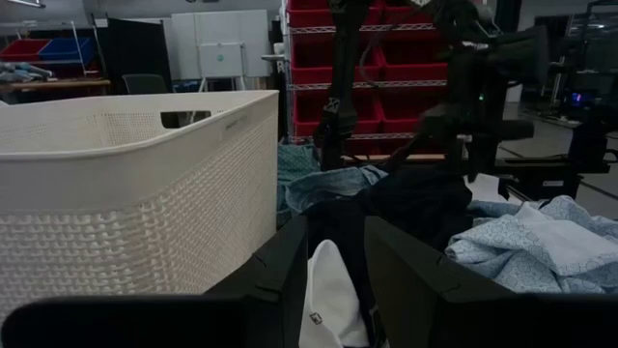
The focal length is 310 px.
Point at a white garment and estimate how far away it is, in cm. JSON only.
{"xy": [333, 285], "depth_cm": 26.7}
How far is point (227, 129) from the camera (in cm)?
22.1
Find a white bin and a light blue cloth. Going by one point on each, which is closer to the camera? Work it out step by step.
White bin: at (138, 201), depth ~ 13.9 cm
Light blue cloth: at (323, 187), depth ~ 47.7 cm
Depths: 13.9 < 47.7
Closer: white bin
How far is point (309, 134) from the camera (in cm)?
211.5
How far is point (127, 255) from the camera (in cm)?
14.3
